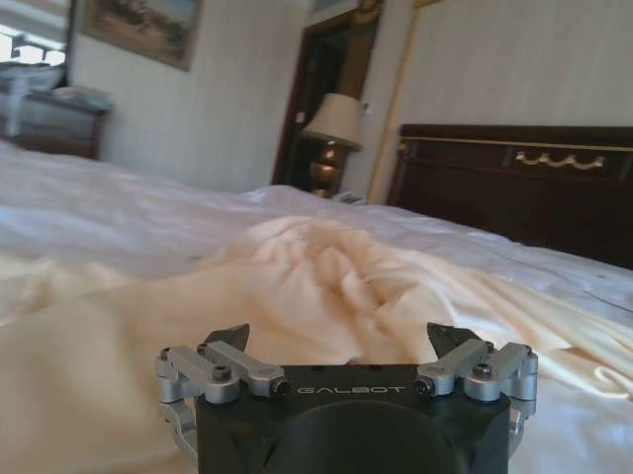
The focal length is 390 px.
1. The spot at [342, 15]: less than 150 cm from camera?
No
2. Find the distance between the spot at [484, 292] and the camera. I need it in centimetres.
46.1 cm
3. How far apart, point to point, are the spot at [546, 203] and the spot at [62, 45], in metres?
3.322 m
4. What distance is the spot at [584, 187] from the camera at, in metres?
1.568 m
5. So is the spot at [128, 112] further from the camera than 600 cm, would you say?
No
